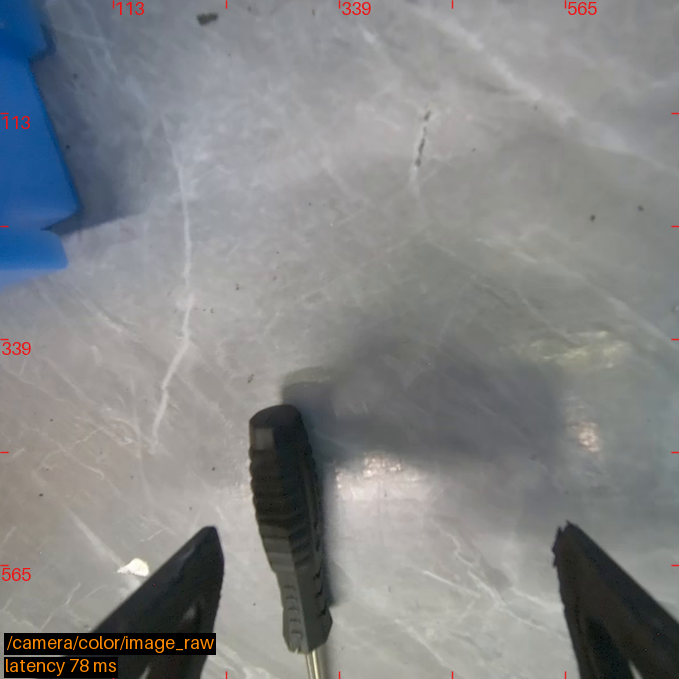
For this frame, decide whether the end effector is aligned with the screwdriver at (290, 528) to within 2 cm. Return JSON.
{"result": false}
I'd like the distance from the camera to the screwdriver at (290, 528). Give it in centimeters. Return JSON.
{"result_cm": 11}
